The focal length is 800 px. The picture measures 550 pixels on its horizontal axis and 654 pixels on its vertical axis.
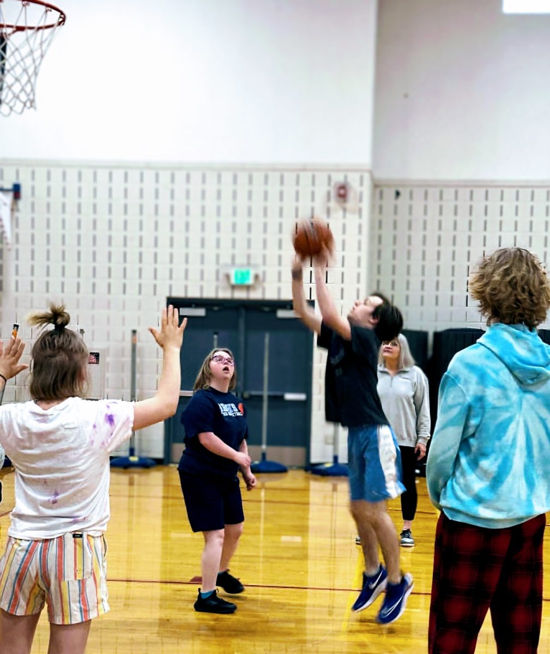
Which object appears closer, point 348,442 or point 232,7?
point 348,442

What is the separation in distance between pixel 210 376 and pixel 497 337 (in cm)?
190

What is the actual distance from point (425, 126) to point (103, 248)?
186 inches

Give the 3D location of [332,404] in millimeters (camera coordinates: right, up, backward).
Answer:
(246, -331, -3441)

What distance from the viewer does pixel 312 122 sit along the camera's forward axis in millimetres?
10453

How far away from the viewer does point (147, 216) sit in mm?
10602

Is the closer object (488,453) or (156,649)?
(488,453)

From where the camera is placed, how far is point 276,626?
4.51m

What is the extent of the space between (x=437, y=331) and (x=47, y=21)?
6.36 meters

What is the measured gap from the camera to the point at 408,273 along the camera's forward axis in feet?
36.4

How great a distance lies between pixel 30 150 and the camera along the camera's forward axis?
10.6 m

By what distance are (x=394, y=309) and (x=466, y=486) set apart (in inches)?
39.0

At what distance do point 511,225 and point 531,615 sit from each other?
8.80 m

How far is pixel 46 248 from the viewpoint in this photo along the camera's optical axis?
34.7 feet

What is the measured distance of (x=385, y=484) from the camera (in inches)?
133

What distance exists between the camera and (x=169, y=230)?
10.6 m

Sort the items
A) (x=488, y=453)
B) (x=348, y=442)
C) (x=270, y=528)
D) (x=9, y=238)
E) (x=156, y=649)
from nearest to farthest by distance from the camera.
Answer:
1. (x=488, y=453)
2. (x=348, y=442)
3. (x=156, y=649)
4. (x=270, y=528)
5. (x=9, y=238)

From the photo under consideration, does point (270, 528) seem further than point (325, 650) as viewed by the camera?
Yes

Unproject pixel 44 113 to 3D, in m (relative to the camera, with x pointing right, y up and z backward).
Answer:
(-3.03, 2.81, -10.53)

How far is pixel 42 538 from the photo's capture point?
8.91 feet

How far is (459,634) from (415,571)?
2.18 m

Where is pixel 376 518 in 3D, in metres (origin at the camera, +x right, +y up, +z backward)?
(0.43, -0.81, -3.38)

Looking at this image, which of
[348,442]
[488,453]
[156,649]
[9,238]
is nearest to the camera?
[488,453]
